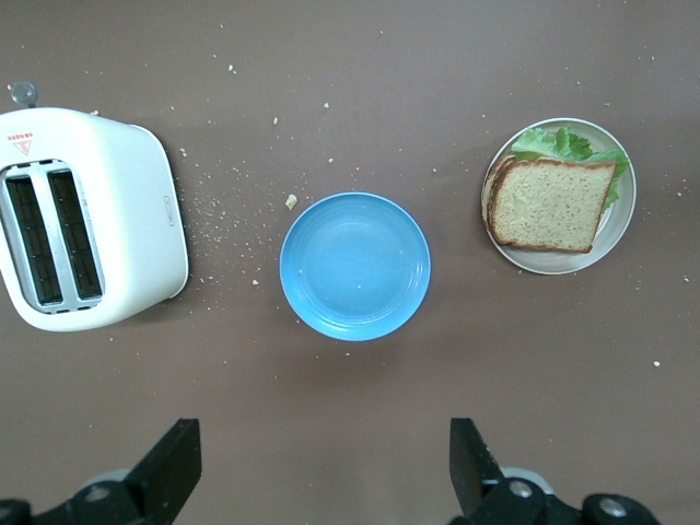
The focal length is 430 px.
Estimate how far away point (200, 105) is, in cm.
54.6
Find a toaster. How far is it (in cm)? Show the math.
Location: (93, 248)
Edge pixels: (94, 115), (94, 327)
Apparent span = 327 - 115 = 212 px
Actual span: about 21.4 cm
Depth = focal length * actual span / apparent span = 430 * 21.4 / 212 = 43.4 cm
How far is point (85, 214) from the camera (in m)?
0.41
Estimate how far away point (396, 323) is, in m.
0.57
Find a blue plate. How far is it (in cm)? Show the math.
Location: (356, 256)
Edge pixels: (280, 266), (430, 266)
Apparent span = 430 - 280 = 150 px
Actual span: about 19.7 cm
Depth = focal length * actual span / apparent span = 430 * 19.7 / 150 = 56.5 cm
